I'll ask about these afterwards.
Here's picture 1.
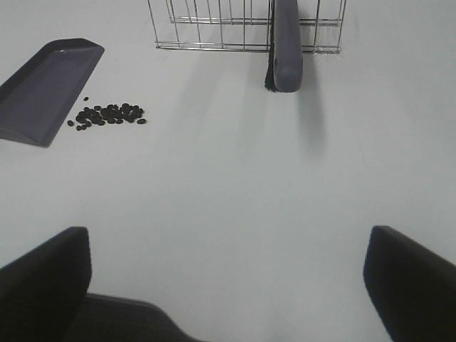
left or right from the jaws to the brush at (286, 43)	right
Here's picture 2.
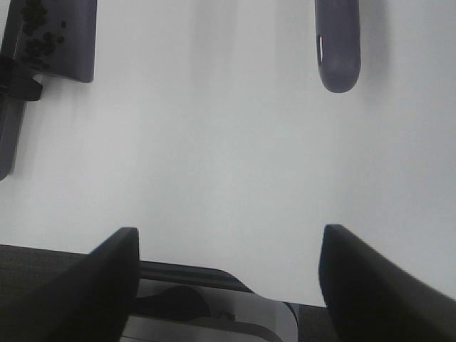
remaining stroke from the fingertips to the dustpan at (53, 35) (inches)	14.8
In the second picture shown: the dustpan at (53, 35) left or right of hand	left
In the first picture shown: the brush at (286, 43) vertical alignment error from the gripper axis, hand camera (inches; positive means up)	+2.1
